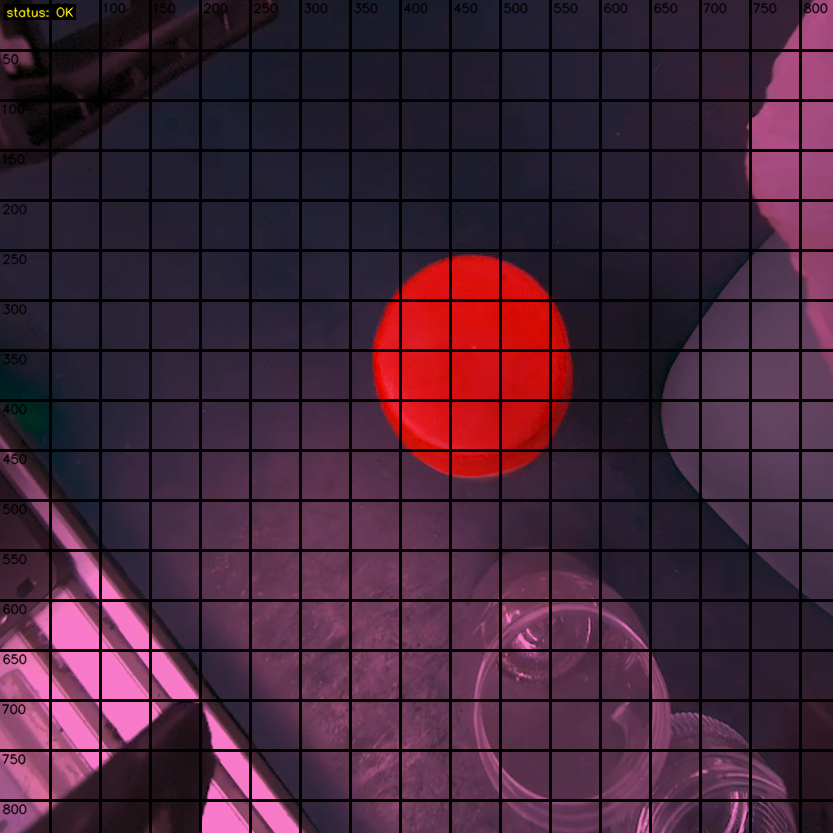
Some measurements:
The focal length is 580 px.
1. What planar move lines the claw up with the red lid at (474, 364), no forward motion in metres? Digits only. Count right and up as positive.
-0.006, 0.012
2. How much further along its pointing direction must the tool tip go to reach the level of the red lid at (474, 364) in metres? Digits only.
0.114
